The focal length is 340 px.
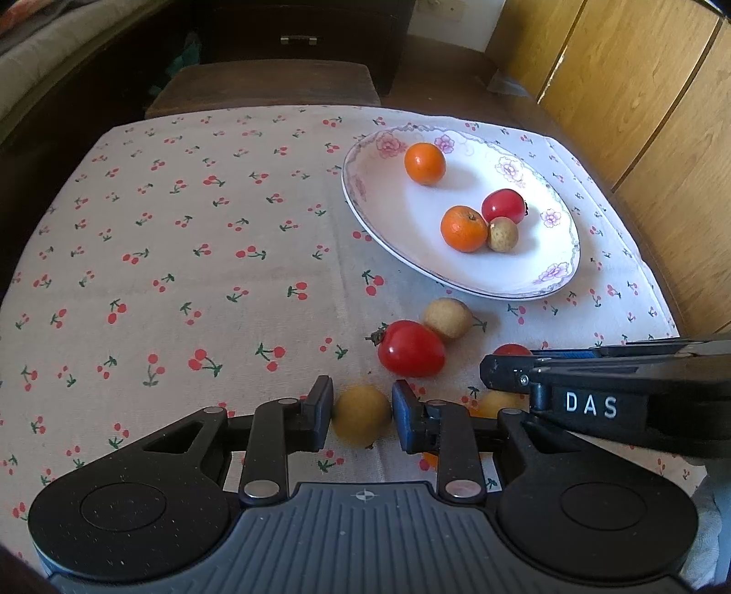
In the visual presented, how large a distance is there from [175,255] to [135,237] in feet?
0.137

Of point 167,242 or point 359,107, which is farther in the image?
point 359,107

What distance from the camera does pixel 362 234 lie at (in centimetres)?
23.3

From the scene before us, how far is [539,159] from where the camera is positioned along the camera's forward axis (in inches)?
13.49

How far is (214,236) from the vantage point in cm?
21.0

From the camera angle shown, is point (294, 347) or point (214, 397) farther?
point (294, 347)

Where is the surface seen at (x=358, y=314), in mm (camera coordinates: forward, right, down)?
(200, -3, 3)

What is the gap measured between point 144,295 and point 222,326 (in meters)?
0.058

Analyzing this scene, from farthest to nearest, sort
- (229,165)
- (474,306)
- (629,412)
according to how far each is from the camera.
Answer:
(229,165) > (474,306) > (629,412)

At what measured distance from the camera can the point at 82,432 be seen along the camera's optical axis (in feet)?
0.417

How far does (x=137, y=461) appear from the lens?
0.060 meters

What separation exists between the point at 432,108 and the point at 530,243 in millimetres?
832

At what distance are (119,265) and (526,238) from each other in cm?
30.0

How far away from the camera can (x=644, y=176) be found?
53.7 centimetres

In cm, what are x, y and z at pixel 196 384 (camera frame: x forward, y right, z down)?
(15.9, -8.7, 3.9)

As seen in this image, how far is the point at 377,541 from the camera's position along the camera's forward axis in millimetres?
48

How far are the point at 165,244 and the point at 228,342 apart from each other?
0.089 meters

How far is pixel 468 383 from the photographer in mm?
188

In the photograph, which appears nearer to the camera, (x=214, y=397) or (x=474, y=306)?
(x=214, y=397)

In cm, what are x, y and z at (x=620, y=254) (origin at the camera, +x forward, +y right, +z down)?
(27.3, 25.9, -5.6)

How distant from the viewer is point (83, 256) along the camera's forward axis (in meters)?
0.179

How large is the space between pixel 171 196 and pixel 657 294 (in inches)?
18.15

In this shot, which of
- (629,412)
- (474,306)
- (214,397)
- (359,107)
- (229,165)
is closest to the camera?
(629,412)
